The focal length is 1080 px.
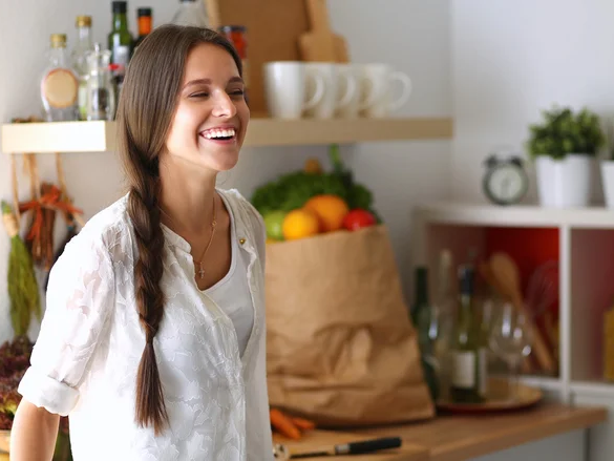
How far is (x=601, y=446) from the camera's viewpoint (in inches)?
96.8

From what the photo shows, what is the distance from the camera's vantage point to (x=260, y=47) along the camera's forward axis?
224 cm

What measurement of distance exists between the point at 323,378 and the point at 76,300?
0.96 m

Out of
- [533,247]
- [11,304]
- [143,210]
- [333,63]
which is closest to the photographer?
[143,210]

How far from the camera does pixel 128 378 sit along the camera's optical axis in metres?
1.33

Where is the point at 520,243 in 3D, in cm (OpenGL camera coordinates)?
(54, -3, -276)

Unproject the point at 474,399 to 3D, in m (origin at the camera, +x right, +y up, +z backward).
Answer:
(0.37, -0.38, -2.41)

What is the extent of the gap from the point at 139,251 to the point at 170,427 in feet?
0.74

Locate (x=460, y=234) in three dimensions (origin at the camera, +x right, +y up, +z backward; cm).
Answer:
(39, -1, -278)

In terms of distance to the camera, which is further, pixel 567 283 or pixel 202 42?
pixel 567 283

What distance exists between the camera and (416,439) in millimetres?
2141

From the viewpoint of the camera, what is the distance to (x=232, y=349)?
142cm

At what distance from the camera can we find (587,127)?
249cm

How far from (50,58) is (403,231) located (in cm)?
117

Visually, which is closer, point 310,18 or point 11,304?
point 11,304

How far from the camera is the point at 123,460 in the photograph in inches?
52.8

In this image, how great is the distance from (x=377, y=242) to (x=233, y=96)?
0.84 metres

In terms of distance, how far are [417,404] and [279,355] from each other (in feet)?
1.08

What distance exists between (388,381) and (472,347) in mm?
301

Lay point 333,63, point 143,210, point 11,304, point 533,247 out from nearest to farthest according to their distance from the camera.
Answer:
point 143,210
point 11,304
point 333,63
point 533,247

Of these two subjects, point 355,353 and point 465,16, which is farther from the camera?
point 465,16

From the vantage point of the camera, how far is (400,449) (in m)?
1.94

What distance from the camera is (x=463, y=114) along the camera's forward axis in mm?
2821
